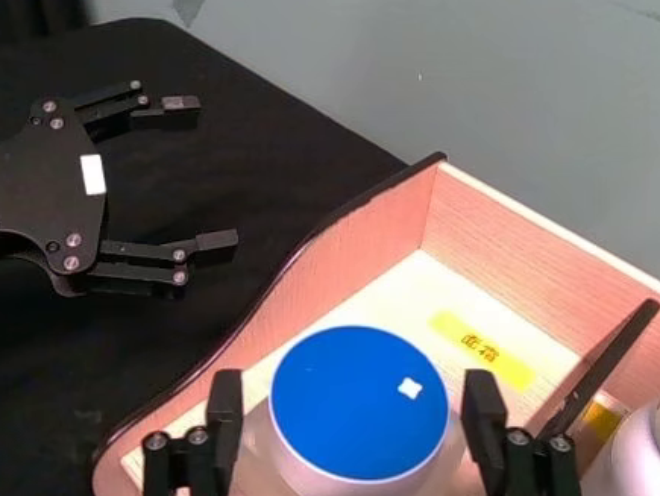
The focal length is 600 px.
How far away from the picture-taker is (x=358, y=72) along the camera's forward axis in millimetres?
518

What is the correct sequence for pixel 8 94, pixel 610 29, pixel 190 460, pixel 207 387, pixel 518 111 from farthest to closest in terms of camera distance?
pixel 8 94, pixel 518 111, pixel 610 29, pixel 207 387, pixel 190 460

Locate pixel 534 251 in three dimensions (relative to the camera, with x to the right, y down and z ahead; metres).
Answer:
(0.088, 0.001, 0.257)

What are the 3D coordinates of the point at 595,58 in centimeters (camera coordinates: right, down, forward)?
(16.5, -11.8, 36.2)

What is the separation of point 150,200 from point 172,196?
0.65 inches

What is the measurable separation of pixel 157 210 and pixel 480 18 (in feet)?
0.90

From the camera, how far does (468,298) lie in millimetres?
287

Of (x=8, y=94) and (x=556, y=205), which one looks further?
(x=8, y=94)

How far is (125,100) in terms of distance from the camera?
279mm

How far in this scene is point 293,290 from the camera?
9.63 inches

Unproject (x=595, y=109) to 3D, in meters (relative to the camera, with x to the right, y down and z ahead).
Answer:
(0.171, -0.089, 0.378)

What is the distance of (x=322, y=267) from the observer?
0.25m

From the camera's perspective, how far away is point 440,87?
0.46 metres

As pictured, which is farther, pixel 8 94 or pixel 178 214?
pixel 8 94

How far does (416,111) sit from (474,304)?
25.0 cm

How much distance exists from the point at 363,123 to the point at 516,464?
0.44m

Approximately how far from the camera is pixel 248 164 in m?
0.50

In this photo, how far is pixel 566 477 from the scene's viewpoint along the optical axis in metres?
0.13

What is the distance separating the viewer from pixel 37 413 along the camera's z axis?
0.32 meters

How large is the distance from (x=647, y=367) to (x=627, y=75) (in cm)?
19.5

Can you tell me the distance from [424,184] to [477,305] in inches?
2.47

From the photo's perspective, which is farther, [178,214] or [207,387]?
[178,214]

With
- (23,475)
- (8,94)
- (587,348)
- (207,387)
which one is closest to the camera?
(207,387)
